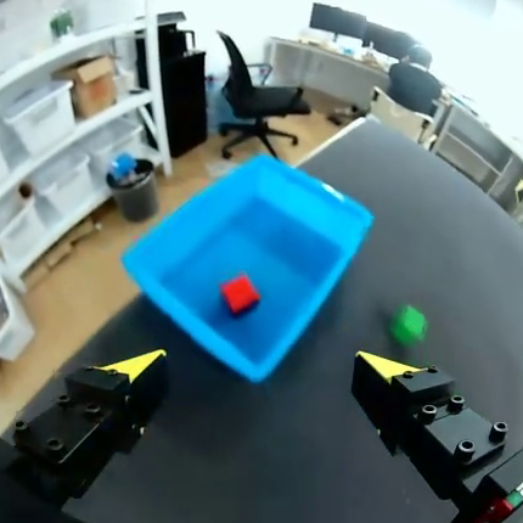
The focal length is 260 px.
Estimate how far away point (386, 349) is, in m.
0.265
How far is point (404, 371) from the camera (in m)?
0.080
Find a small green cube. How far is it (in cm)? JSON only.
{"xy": [410, 325], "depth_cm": 25.3}
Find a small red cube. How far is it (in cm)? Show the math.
Pixel: (240, 294)
Edge pixels: (230, 281), (249, 308)
Size in pixels = sqrt((249 - 230)^2 + (308 - 281)^2) = 33 px
Real size: about 3.3 cm
Depth = focal length * real size / size in pixels = 260 * 3.3 / 33 = 26.0 cm
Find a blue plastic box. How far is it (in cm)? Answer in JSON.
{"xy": [269, 224], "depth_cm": 34.6}
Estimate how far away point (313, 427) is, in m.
0.213
